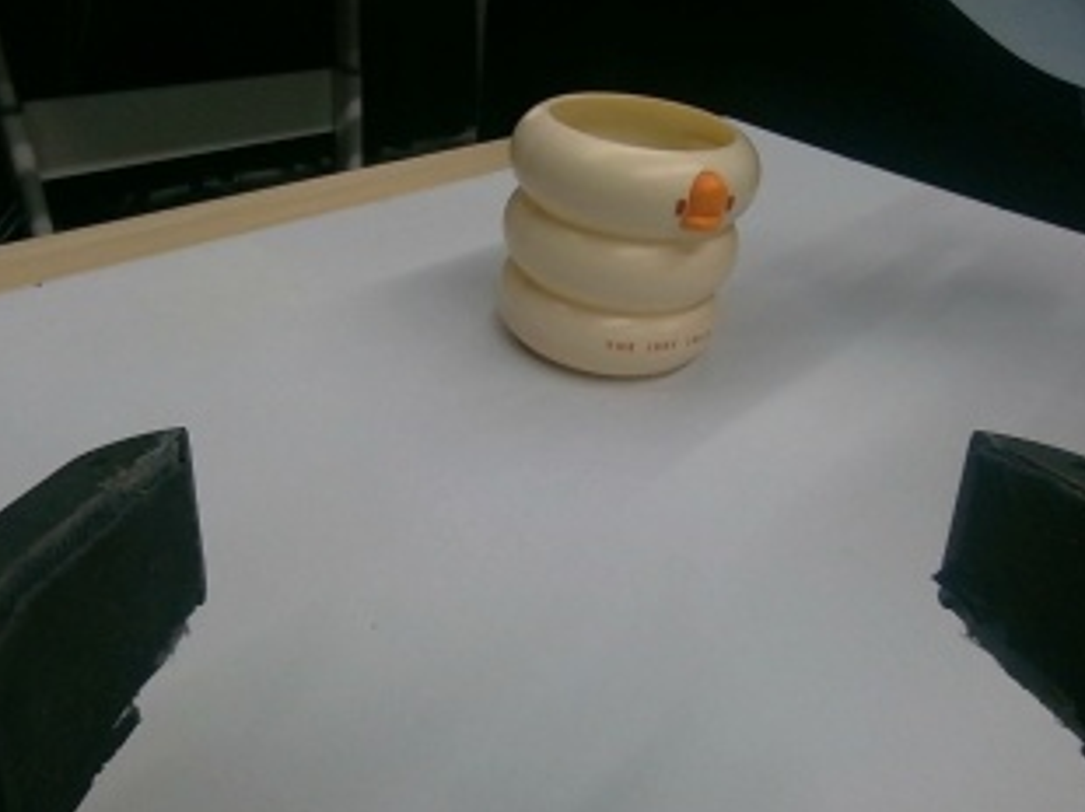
(1) How wide does the cup near (631, 236) measure? Use a full sentence.
Solution: The real width of the cup near (631, 236) is roughly 95 mm.
(2) Along the viewing direction, how far away is the cup near (631, 236)? Use a full sentence.
Solution: The cup near (631, 236) appears at a camera distance of 293 mm.
